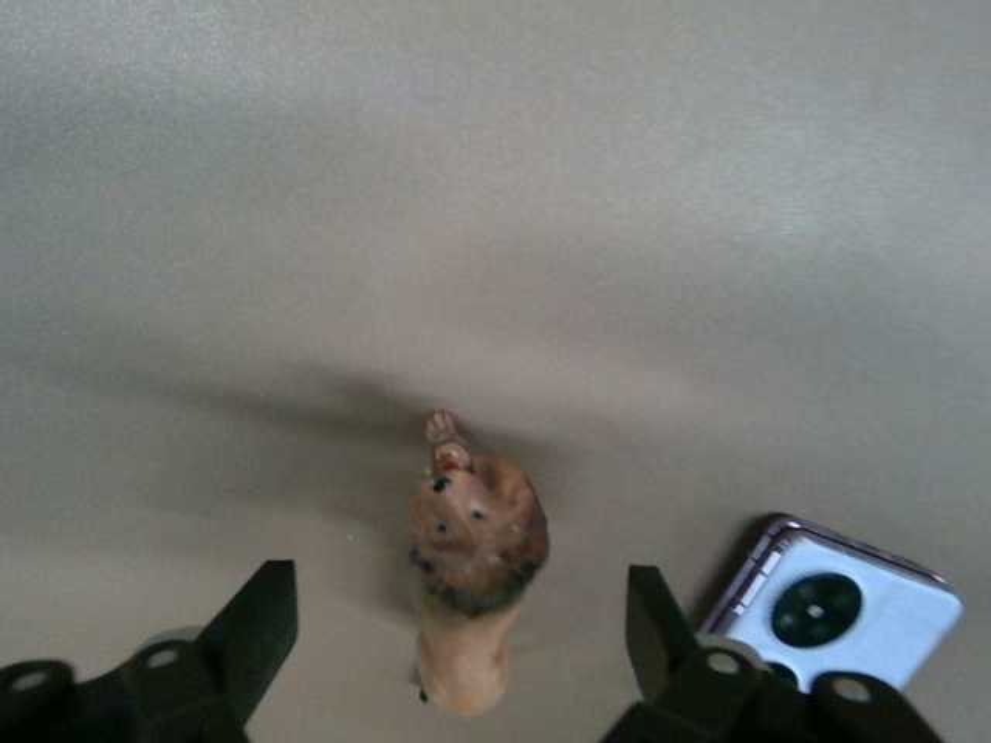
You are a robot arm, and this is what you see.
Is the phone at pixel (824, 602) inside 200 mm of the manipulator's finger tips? Yes
